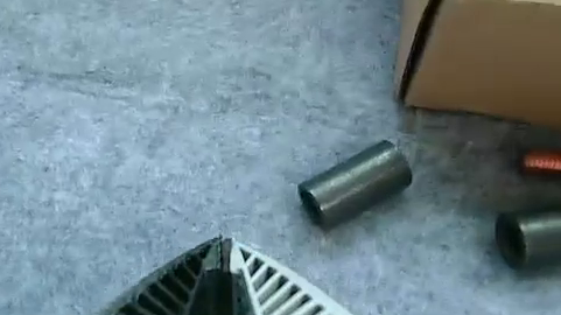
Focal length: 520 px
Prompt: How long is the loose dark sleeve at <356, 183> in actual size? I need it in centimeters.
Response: 3.6 cm

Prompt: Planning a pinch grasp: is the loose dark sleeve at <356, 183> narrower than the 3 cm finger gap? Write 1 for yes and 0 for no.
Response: 1

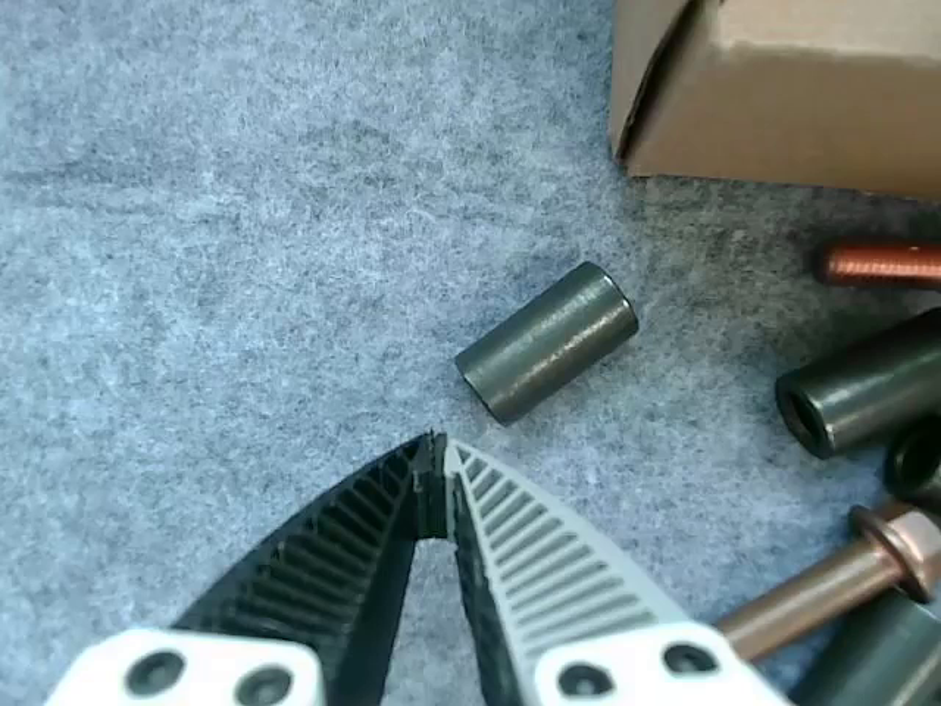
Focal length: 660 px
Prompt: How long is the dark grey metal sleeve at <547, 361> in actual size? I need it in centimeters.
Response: 3.3 cm

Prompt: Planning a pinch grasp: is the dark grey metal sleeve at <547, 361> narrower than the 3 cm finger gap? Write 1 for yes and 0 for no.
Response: 1

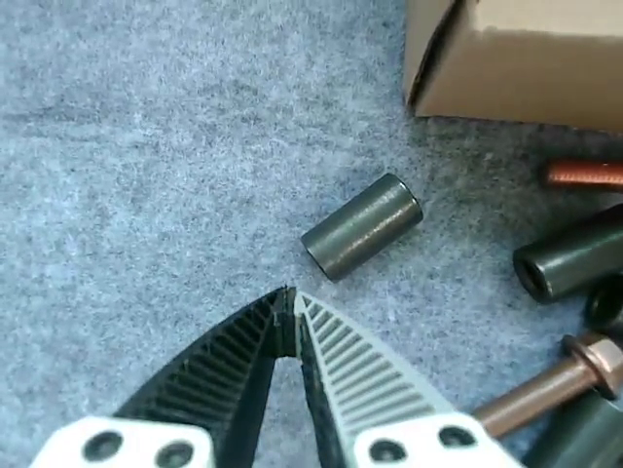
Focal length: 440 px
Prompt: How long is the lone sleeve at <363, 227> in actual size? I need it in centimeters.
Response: 3.3 cm

